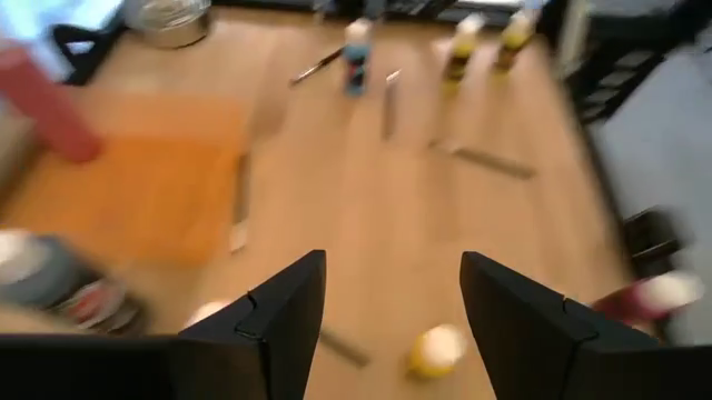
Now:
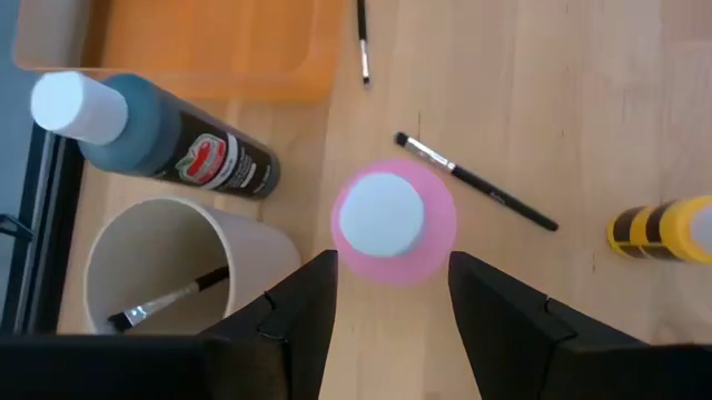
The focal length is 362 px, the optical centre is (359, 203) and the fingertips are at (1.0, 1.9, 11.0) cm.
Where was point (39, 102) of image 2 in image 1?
out of view
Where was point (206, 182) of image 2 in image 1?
[82, 322]
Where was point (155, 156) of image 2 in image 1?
[51, 294]
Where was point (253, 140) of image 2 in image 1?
[135, 290]
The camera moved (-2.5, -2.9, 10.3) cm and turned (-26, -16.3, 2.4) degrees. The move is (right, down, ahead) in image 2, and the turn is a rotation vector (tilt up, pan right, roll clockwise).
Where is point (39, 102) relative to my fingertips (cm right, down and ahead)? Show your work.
Match in image 1: out of view, so can't triangulate
Estimated depth ≈ 14.9 cm
Right of the camera ≈ -13.4 cm
Down from the camera ≈ -4.2 cm
Offset = (right, down, depth) - fingertips = (-13.4, -4.2, 14.9) - (1.0, 1.9, 11.0) = (-14.4, -6.1, 3.9) cm
Between the fingers? no
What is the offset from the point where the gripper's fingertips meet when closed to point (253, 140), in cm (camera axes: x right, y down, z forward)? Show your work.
Match in image 1: (135, 290)
Lens distortion: small, but the point shifts too little to triangulate reliably
Estimated depth ≈ 26.3 cm
Right of the camera = (x - centre x) × depth / focal length = (253 - 359) × 26.3 / 362 = -7.7 cm
Down from the camera = (y - centre y) × depth / focal length = (140 - 203) × 26.3 / 362 = -4.6 cm
Offset = (right, down, depth) - fingertips = (-7.7, -4.6, 26.3) - (1.0, 1.9, 11.0) = (-8.7, -6.5, 15.3) cm
Between the fingers? no
